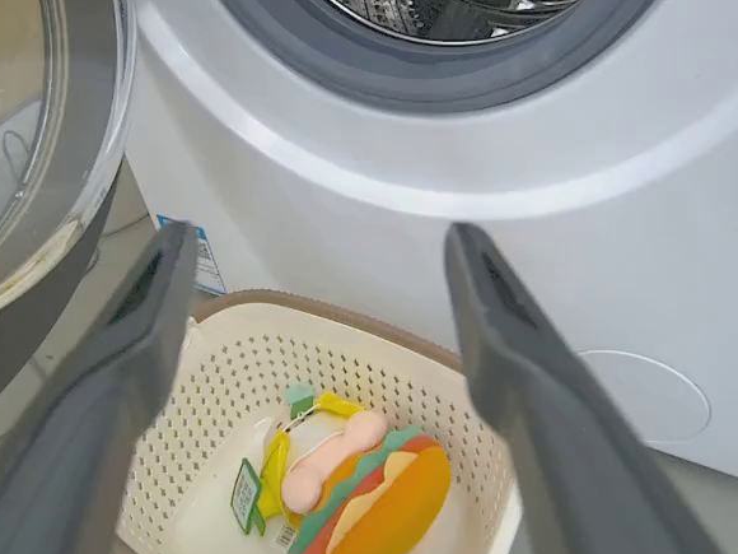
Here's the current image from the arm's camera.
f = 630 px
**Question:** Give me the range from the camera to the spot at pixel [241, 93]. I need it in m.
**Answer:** 0.504 m

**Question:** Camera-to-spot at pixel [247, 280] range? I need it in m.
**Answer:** 0.666 m

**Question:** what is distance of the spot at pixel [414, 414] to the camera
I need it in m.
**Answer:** 0.555 m

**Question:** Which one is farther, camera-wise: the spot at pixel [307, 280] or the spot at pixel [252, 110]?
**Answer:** the spot at pixel [307, 280]

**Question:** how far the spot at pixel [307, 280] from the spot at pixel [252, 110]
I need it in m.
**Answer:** 0.182 m

